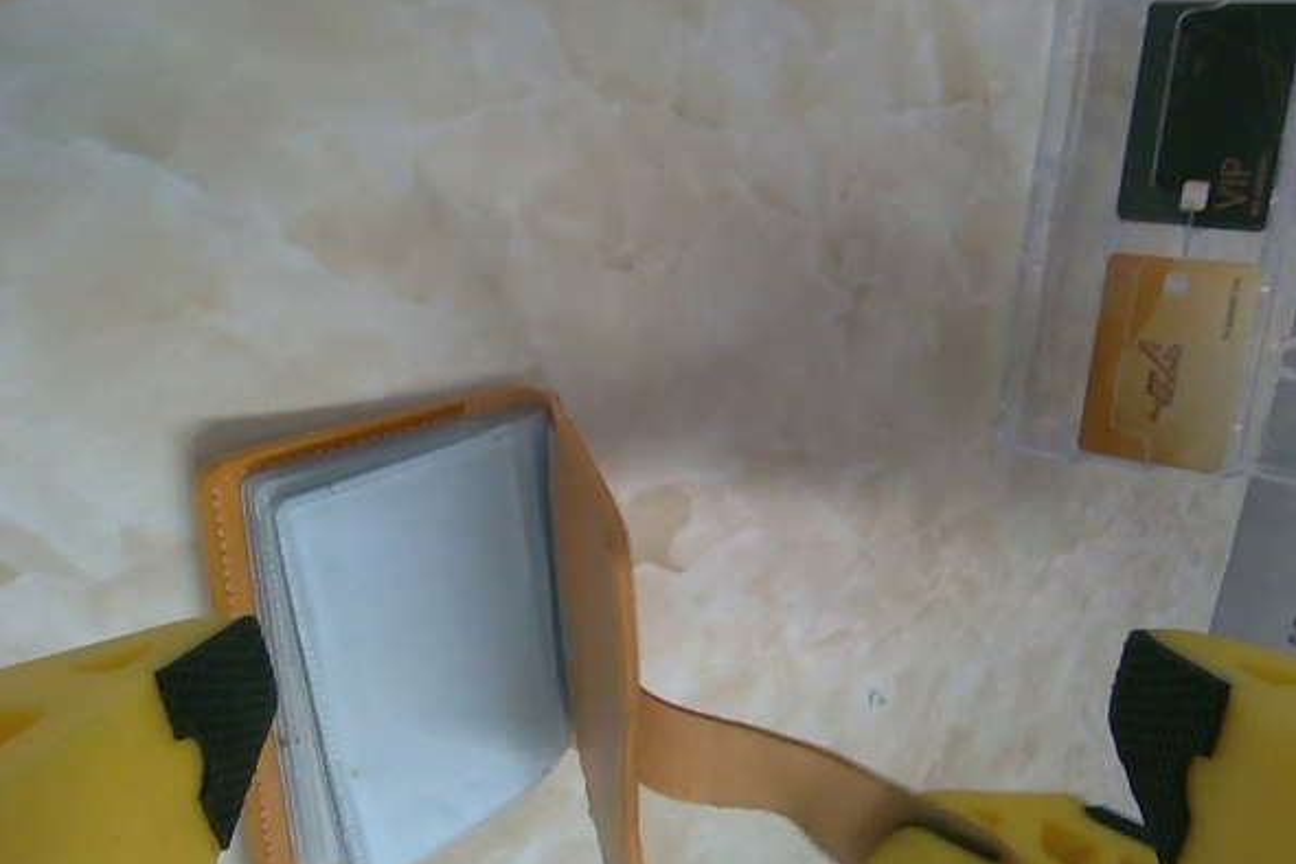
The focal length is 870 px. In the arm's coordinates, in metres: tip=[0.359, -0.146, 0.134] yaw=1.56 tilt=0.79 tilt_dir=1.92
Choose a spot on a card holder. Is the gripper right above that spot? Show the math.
Card holder: at (428, 558)
Going straight down, the gripper lands at: (305, 433)
Gap right in the picture ≈ 0.021 m
Gap up in the picture ≈ -0.032 m
Picture right, in the arm's axes = (cos(yaw), sin(yaw)) = (cos(1.56), sin(1.56)) = (0.011, 1.000)
Picture up, in the arm's axes = (-sin(yaw), cos(yaw)) = (-1.000, 0.011)
Move = gap right × picture right + gap up × picture up = 0.021 × (0.011, 1.000) + (-0.032) × (-1.000, 0.011) = (0.032, 0.021) m
New position = tip + move = (0.359, -0.146) + (0.032, 0.021) = (0.391, -0.125) m
Length of the move = √(0.032² + 0.021²) = 0.038 m
Lined up (within 0.02 m)? 0.038 ≥ 0.02, so no
